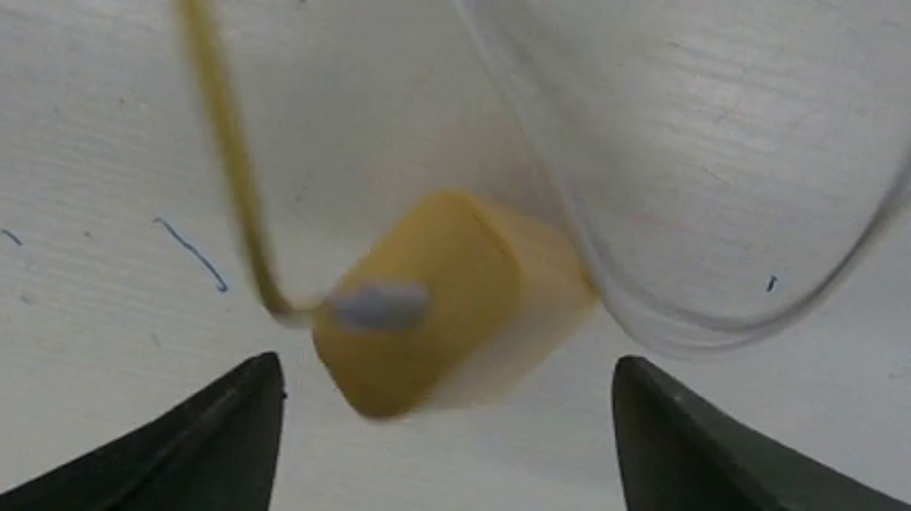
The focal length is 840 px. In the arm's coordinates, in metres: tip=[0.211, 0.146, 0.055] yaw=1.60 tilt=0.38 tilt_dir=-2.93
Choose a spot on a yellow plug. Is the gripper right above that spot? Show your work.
Yellow plug: at (438, 300)
Going straight down, the gripper lands at: (464, 251)
Offset right in the picture ~ 0.000 m
Offset up in the picture ~ 0.019 m, after correcting for the viewing angle (in raw pixels, the point is below the landing spot)
Picture right, in the arm's axes = (cos(yaw), sin(yaw)) = (cos(1.60), sin(1.60)) = (-0.029, 1.000)
Picture up, in the arm's axes = (-sin(yaw), cos(yaw)) = (-1.000, -0.029)
Move = offset right * picture right + offset up * picture up = 0.000 * (-0.029, 1.000) + 0.019 * (-1.000, -0.029) = (-0.019, -0.001) m
New position = tip + move = (0.211, 0.146) + (-0.019, -0.001) = (0.192, 0.145) m
Distance to move = sqrt((-0.019)**2 + (-0.001)**2) = 0.019 m
Lined up (within 0.02 m)? 0.019 < 0.02, so yes
